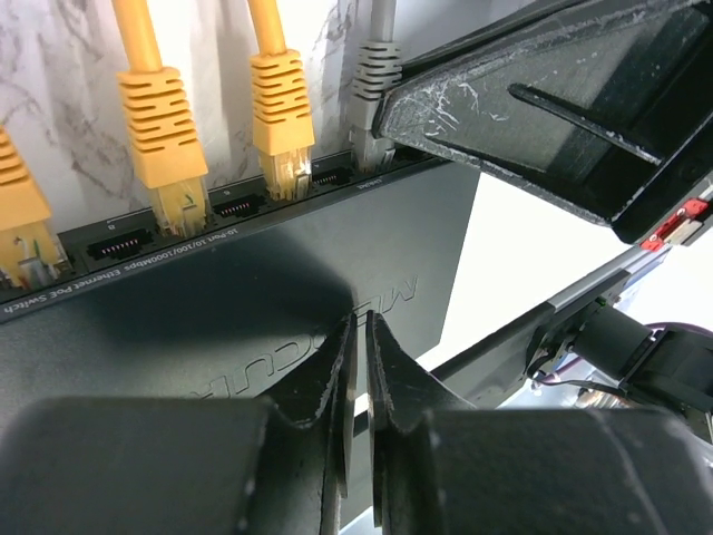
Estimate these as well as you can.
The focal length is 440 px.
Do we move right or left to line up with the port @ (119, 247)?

left

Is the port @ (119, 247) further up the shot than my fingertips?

yes

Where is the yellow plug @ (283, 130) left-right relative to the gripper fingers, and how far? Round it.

left 2 centimetres

